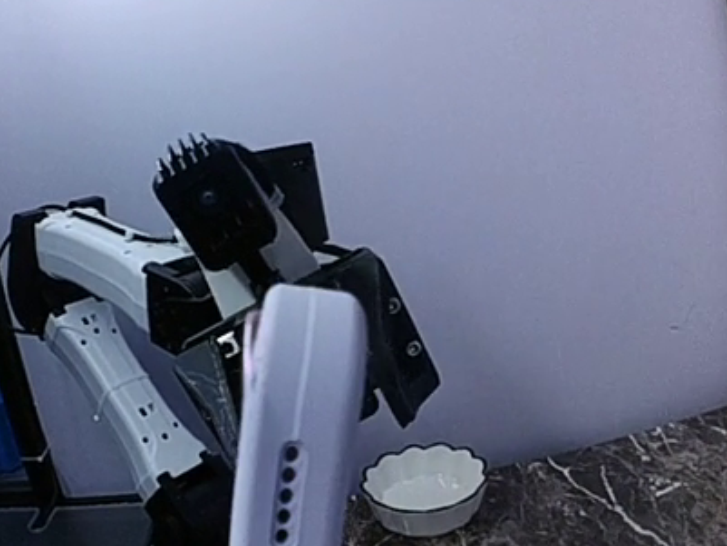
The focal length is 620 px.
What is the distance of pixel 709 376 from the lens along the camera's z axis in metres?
0.816

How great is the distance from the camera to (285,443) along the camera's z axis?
0.060 metres

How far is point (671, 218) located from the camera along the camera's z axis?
2.500ft

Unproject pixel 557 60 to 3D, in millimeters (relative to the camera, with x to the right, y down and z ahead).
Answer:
(241, -254, 704)

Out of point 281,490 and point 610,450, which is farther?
point 610,450

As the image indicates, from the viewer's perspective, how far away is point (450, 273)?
73.4 centimetres

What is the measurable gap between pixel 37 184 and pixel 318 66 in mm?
356

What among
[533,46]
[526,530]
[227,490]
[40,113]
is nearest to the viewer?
[227,490]

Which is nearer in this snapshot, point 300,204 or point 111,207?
point 300,204

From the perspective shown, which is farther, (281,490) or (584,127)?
(584,127)

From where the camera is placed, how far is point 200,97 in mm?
659

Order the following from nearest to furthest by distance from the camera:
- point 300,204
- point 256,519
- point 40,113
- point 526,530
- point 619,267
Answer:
point 256,519
point 300,204
point 526,530
point 40,113
point 619,267

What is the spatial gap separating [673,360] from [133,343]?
0.707 meters

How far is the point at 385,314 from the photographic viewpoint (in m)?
0.259

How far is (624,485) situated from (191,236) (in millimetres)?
599

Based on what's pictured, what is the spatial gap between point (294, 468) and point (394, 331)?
205mm

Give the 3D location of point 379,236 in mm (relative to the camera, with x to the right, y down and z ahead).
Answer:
(19, -42, 715)

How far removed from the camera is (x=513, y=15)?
27.06 inches

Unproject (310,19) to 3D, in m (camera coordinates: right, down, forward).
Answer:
(-0.054, -0.286, 0.659)

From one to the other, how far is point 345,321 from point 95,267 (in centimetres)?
44.1

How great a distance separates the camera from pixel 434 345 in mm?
748

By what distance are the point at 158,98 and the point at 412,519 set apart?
53.2 centimetres

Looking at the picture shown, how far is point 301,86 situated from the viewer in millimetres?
672
